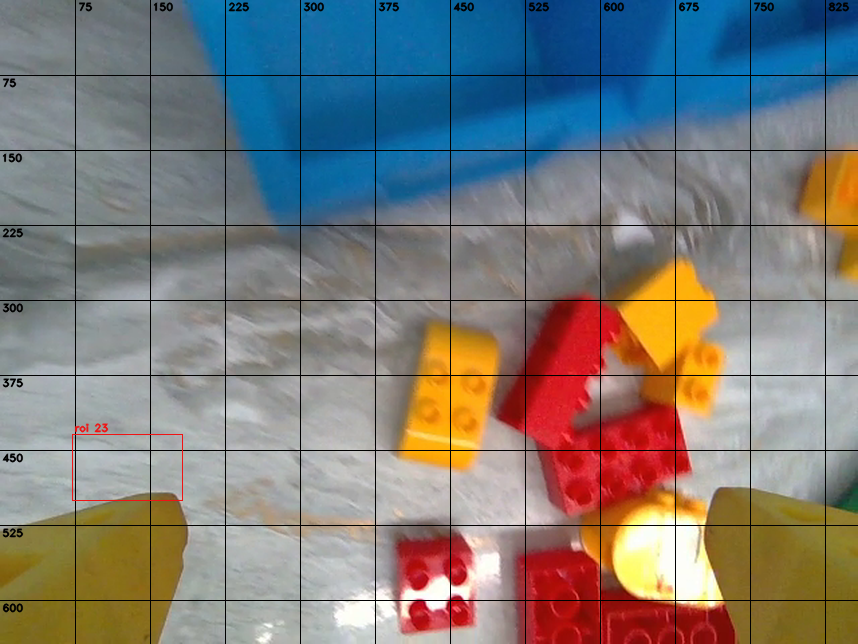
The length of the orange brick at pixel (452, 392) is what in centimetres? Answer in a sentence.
The length of the orange brick at pixel (452, 392) is about 6.0 cm.
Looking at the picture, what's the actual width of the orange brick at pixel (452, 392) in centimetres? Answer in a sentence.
The orange brick at pixel (452, 392) is approximately 3.5 cm in width.
